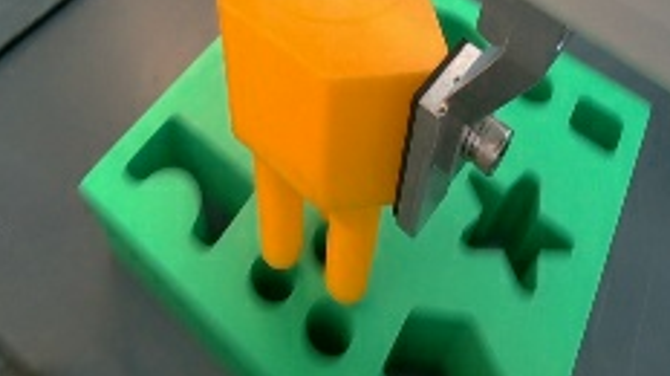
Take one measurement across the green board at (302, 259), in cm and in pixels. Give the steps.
True size ≈ 24.3 cm
Edge pixels: (83, 192), (577, 343)
Size in the image = sqrt((577 - 83)^2 + (343 - 192)^2) = 517 px
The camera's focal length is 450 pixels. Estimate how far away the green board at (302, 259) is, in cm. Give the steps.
Depth = focal length * true size / size in the image = 450 * 24.3 / 517 = 21.2 cm
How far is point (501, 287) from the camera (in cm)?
21.2
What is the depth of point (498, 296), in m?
0.210
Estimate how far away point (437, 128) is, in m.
0.105
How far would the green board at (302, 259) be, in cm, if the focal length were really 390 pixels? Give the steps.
Depth = focal length * true size / size in the image = 390 * 24.3 / 517 = 18.3 cm
